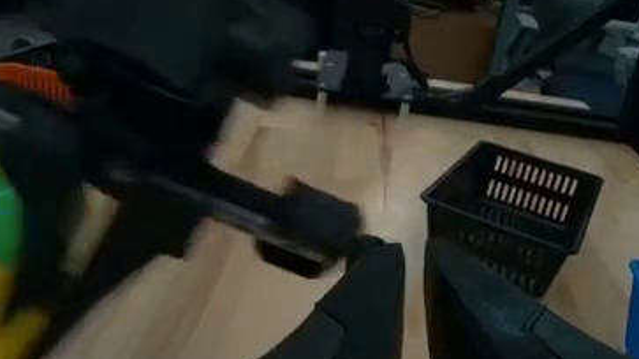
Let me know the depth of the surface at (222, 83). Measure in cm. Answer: 18.2 cm
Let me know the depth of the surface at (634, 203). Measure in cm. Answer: 58.5 cm
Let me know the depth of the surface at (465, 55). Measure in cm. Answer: 251.0 cm
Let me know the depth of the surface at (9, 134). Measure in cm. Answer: 20.3 cm
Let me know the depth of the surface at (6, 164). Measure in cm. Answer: 20.5 cm
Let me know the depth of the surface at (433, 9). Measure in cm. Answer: 256.5 cm
